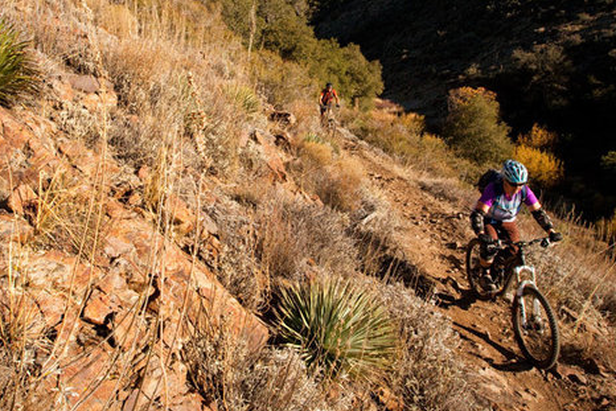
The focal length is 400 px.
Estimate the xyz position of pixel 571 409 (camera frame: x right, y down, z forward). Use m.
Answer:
(2.20, 1.70, 4.22)

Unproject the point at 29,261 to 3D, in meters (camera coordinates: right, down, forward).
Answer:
(-1.47, 0.29, 1.90)

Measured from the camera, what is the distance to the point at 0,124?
8.11 feet

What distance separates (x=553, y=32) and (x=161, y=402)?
3164 centimetres

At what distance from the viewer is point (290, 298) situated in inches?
123

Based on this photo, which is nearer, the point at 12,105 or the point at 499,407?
the point at 12,105

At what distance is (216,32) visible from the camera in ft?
28.0

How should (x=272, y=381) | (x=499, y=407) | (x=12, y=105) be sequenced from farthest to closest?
(x=499, y=407) → (x=12, y=105) → (x=272, y=381)

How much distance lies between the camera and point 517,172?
480cm

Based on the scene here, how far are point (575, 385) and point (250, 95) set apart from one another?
5.24 meters

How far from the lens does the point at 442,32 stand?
3226 centimetres

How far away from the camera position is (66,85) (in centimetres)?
339

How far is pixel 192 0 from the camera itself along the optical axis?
10.2 metres

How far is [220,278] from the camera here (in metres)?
2.92

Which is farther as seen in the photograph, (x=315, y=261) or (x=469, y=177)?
(x=469, y=177)

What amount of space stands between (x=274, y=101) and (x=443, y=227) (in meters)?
4.69

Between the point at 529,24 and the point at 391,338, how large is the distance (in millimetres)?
31807

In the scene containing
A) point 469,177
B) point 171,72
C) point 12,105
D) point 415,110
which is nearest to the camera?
point 12,105

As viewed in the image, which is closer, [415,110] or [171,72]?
[171,72]

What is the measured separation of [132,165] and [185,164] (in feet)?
1.99

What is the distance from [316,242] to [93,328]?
250 cm

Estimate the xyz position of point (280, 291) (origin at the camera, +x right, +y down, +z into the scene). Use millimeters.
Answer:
(-248, 650, 3249)

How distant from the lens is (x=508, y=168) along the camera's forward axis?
4.90m
